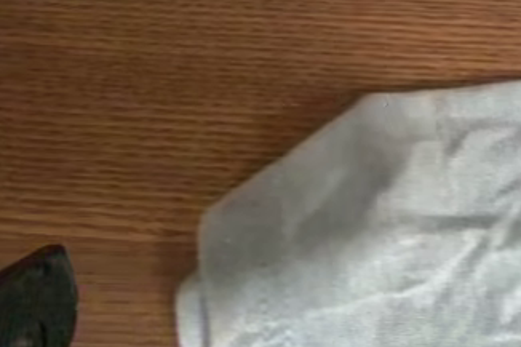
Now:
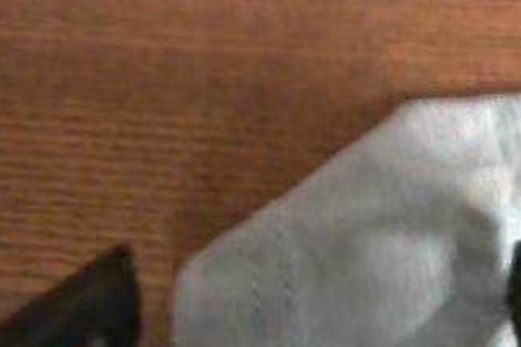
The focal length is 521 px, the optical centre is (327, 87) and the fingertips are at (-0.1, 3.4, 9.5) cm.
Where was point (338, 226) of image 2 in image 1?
[315, 183]
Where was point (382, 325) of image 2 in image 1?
[349, 253]
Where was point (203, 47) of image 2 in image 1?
[213, 52]
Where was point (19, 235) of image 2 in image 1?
[73, 195]
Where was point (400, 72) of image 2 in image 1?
[362, 72]
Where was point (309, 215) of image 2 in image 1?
[295, 175]
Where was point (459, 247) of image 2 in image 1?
[405, 199]
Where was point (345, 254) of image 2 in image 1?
[323, 202]
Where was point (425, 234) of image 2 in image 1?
[380, 189]
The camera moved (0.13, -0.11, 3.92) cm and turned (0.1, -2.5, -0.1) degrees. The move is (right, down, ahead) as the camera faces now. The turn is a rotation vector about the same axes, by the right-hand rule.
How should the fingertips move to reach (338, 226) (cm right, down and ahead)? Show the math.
Same point in image 1: (315, 183)
Lens distortion: small
Without the rotation = (315, 183) rotated by (-0.1, 2.5, 0.1) degrees = (338, 184)
Parallax in y = 184 - 226 = -42 px
Pixels from centre = 184 - 87 = 97 px
Depth = (focal length * move down - pixels from centre * move ahead) / parallax = (521 * (-0.11) - 97 * 3.92) / (-42) = (-57.31 - 380.24) / (-42) = -437.55 / (-42) = 10.4 cm
Right of the camera = (x - centre x) * depth / focal length = (338 - 327) * 10.4 / 521 = 0.2 cm
Down from the camera = (y - centre y) * depth / focal length = (226 - 87) * 10.4 / 521 = 2.8 cm
From the fingertips = (right, down, depth) - fingertips = (0.2, 2.8, 10.4) - (-0.1, 3.4, 9.5) = (0.3, -0.6, 0.9) cm
Between the fingers? maybe
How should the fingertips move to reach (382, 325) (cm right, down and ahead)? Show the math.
Same point in image 1: (349, 253)
Lens distortion: small
Without the rotation = (349, 253) rotated by (-0.1, 2.5, 0.1) degrees = (372, 255)
Parallax in y = 255 - 325 = -70 px
Pixels from centre = 255 - 87 = 168 px
Depth = (focal length * move down - pixels from centre * move ahead) / parallax = (521 * (-0.11) - 168 * 3.92) / (-70) = (-57.31 - 658.56) / (-70) = -715.87 / (-70) = 10.2 cm
Right of the camera = (x - centre x) * depth / focal length = (382 - 327) * 10.2 / 521 = 1.1 cm
Down from the camera = (y - centre y) * depth / focal length = (325 - 87) * 10.2 / 521 = 4.7 cm
From the fingertips = (right, down, depth) - fingertips = (1.1, 4.7, 10.2) - (-0.1, 3.4, 9.5) = (1.2, 1.3, 0.7) cm
Between the fingers? maybe
